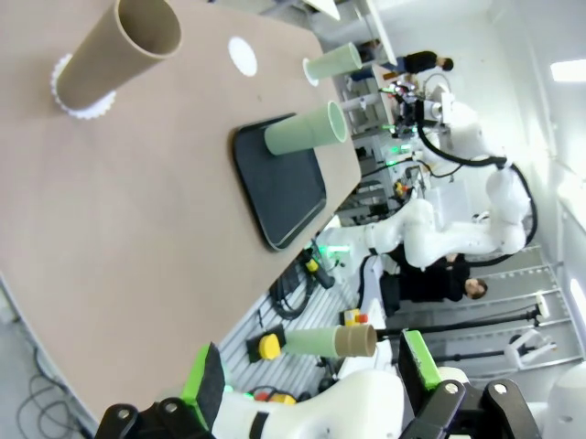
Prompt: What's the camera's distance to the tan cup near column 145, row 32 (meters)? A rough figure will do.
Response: 0.30 m

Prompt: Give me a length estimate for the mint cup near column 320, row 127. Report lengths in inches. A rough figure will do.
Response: 7 in

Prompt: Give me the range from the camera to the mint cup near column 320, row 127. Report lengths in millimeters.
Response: 623 mm

